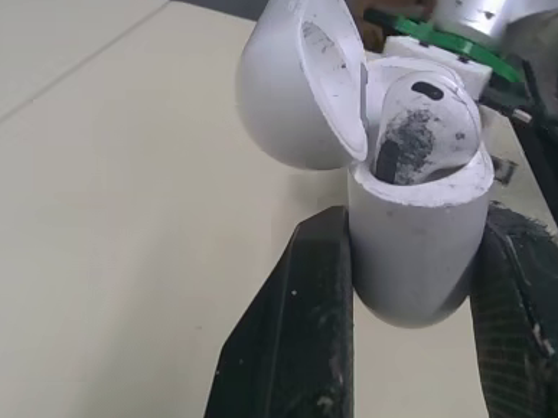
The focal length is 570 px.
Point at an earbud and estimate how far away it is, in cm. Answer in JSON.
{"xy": [428, 124], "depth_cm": 7.4}
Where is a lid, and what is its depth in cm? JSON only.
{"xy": [300, 84], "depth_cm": 6.9}
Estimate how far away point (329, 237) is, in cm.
7.8
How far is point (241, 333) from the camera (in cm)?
6.7
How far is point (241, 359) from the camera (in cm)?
6.4
